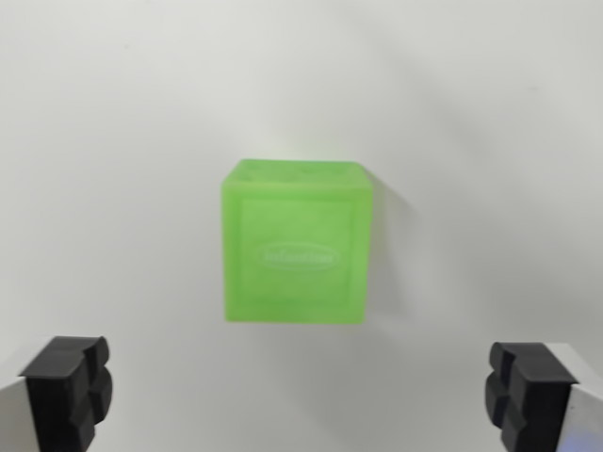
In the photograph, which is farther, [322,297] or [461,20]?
[461,20]

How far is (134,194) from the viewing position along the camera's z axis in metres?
0.219

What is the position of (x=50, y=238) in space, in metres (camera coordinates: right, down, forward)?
(-0.121, 0.005, 0.225)

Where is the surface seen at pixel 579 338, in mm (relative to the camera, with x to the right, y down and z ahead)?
(135, 55, 239)

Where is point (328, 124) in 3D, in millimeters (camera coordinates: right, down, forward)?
(8, -45, 210)

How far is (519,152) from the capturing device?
214 millimetres

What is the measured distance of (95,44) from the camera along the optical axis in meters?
0.201

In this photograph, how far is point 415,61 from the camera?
0.203 metres

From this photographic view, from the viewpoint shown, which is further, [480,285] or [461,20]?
[480,285]

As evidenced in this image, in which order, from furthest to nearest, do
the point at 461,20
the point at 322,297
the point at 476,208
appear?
the point at 476,208 > the point at 461,20 > the point at 322,297

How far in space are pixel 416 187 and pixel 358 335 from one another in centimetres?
7.9

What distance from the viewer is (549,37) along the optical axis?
20.1 cm

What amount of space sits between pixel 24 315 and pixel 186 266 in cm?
8.4

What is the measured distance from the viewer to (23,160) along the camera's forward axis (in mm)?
215

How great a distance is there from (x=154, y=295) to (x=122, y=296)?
0.049 feet

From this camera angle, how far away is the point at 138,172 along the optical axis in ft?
0.709

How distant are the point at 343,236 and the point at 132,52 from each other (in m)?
0.120

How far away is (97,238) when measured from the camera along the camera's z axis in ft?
0.738

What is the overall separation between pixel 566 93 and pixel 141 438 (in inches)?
10.51

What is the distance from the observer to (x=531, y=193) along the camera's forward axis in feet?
0.718

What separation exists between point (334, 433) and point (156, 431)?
0.310ft

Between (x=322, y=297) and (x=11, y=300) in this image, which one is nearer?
(x=322, y=297)

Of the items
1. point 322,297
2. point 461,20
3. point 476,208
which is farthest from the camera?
point 476,208
